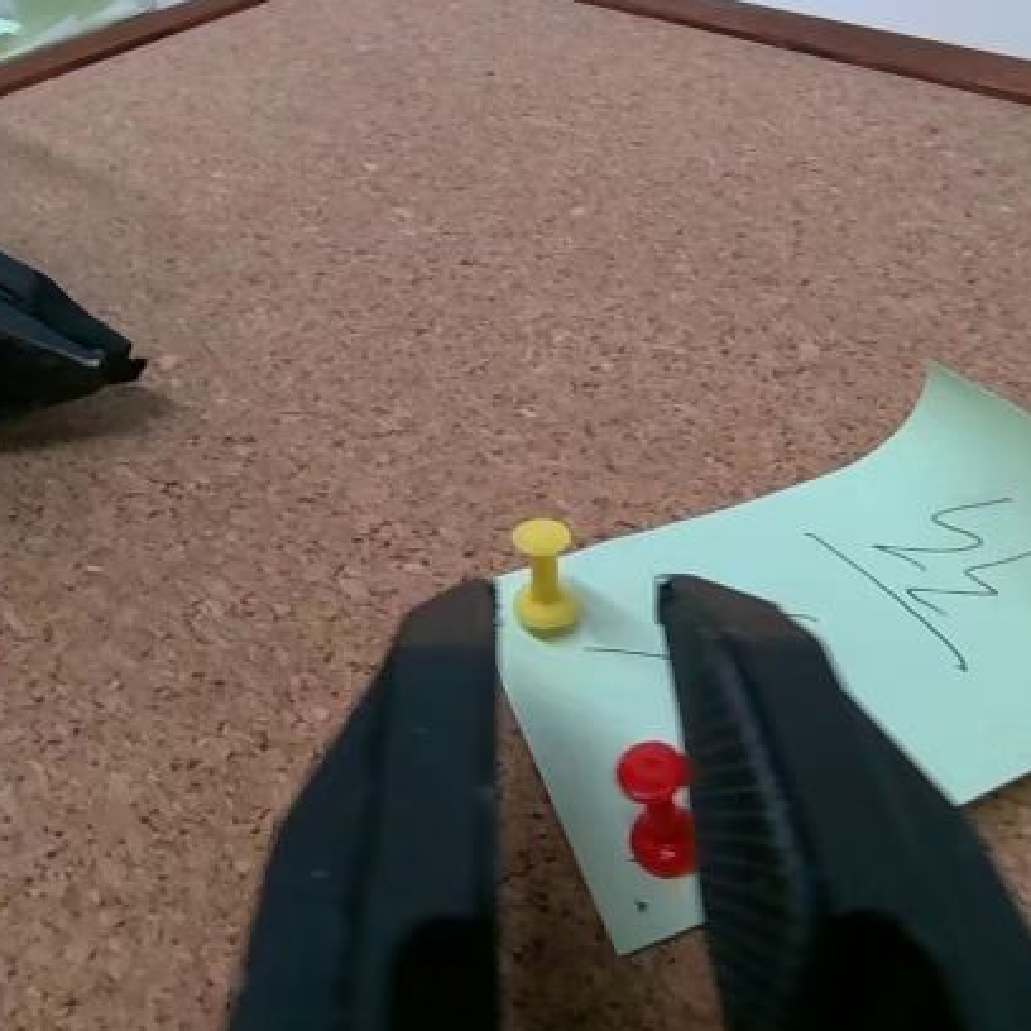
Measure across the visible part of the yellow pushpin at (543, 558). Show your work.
Real size: about 1.4 cm
Opposite edges: (541, 518), (548, 634)
Size in pixels = sqrt((548 - 541)^2 + (634 - 518)^2) = 116 px
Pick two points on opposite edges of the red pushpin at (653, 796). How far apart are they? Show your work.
Real size: about 1.3 cm
Opposite edges: (649, 741), (661, 877)
Size in pixels = sqrt((661 - 649)^2 + (877 - 741)^2) = 137 px
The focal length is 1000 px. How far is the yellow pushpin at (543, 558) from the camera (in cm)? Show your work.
Distance = focal length * real size / size in pixels = 1000 * 1.4 / 116 = 12.1 cm
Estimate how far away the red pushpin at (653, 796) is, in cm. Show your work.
Distance = focal length * real size / size in pixels = 1000 * 1.3 / 137 = 9.5 cm
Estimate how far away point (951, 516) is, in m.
0.126
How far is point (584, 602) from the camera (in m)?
0.122
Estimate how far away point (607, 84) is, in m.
0.239
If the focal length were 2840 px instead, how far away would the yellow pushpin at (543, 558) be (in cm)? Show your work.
Distance = focal length * real size / size in pixels = 2840 * 1.4 / 116 = 34.3 cm
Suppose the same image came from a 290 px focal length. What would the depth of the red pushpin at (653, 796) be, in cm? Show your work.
Distance = focal length * real size / size in pixels = 290 * 1.3 / 137 = 2.8 cm
